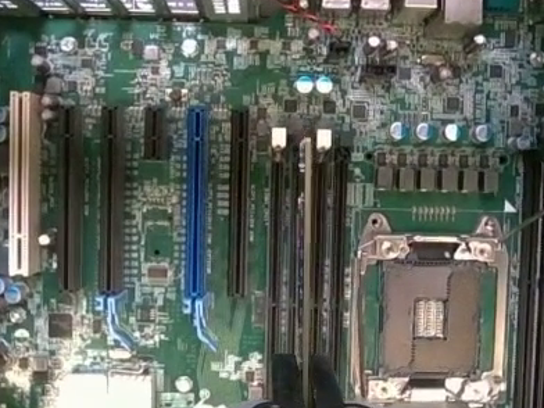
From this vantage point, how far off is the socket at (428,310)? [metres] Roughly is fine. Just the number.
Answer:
0.27
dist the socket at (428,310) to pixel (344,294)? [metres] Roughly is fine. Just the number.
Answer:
0.04
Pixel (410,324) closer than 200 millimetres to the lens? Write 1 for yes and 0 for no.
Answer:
0
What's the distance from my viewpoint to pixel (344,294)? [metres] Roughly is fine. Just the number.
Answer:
0.27
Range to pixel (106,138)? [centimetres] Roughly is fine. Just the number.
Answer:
25
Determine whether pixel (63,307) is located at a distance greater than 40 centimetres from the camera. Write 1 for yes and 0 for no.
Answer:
0
